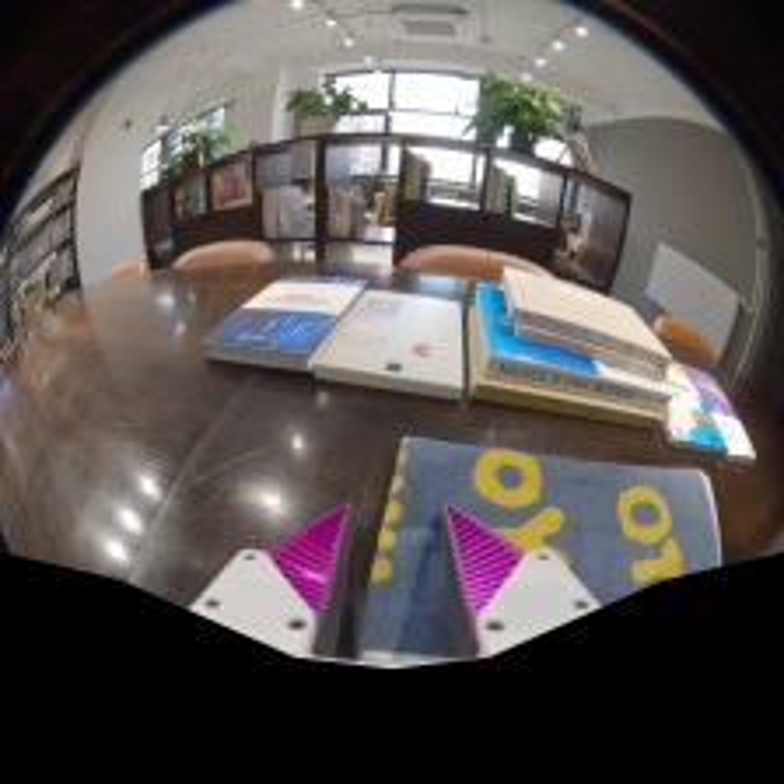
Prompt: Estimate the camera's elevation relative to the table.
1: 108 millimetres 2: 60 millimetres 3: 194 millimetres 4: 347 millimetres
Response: 3

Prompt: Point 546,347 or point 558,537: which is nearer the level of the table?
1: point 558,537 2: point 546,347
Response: 1

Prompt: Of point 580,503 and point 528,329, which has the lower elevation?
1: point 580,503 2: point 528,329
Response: 1

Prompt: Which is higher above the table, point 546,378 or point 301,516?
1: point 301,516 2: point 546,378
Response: 2

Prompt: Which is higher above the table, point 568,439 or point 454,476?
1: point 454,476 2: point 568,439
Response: 1

